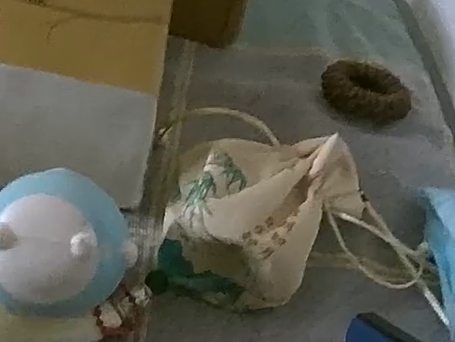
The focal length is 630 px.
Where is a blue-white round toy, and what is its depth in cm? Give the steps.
Pixel: (52, 246)
Endpoints: (30, 175), (77, 315)
Size in pixels = √((77 − 30)² + (315 − 175)²) = 148 px
Physical size ≈ 4.3 cm
Depth = focal length × physical size / size in pixels = 630 × 4.3 / 148 = 18.3 cm
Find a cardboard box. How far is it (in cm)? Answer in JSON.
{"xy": [34, 67], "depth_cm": 20.6}
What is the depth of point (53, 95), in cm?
21.1
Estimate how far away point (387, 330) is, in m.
0.114
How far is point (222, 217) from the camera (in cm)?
20.4
